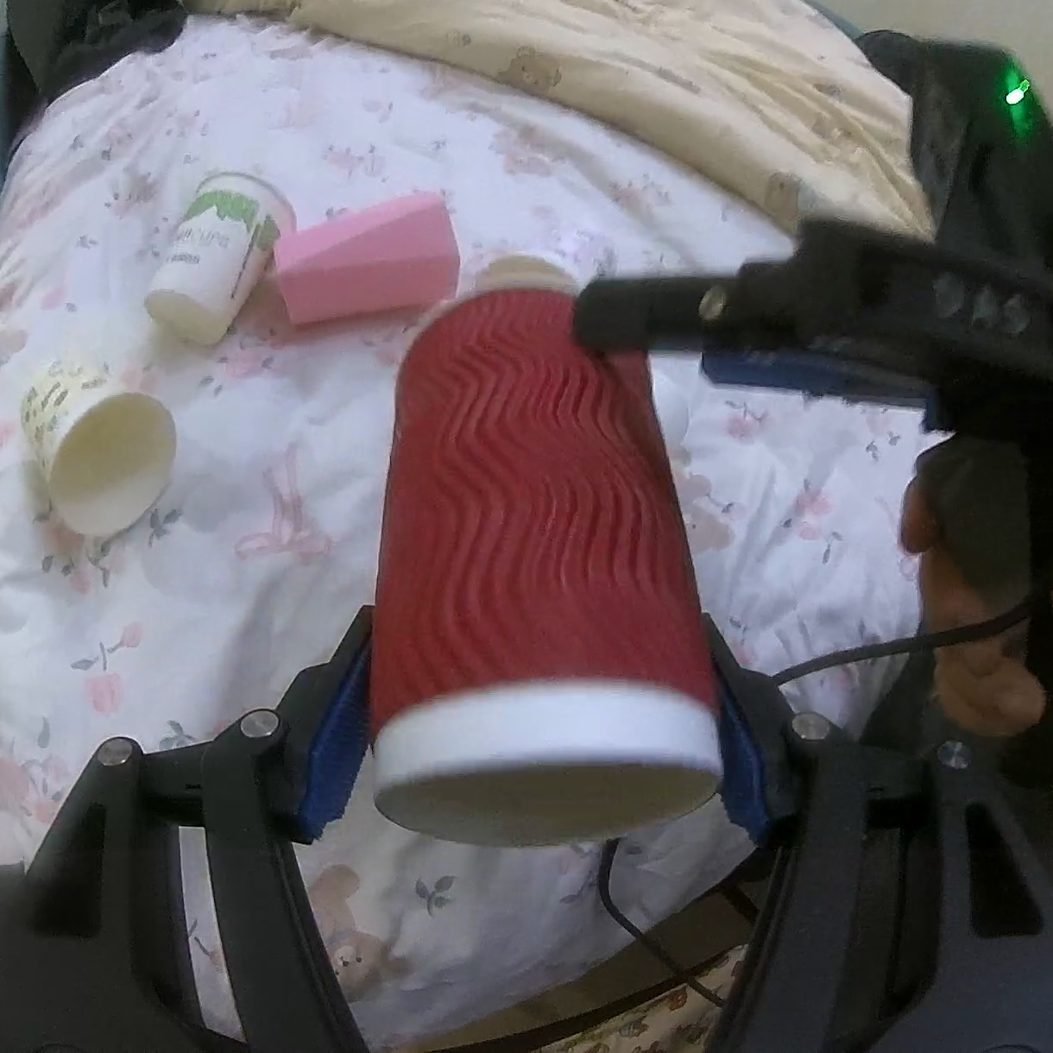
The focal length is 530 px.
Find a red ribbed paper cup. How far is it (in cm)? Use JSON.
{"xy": [542, 677], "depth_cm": 7.4}
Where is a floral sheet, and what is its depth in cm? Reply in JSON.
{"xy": [173, 626], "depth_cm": 18.5}
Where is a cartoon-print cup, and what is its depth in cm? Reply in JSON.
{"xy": [236, 217], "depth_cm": 22.4}
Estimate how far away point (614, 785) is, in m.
0.075
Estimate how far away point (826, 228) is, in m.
0.066
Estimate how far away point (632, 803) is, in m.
0.081
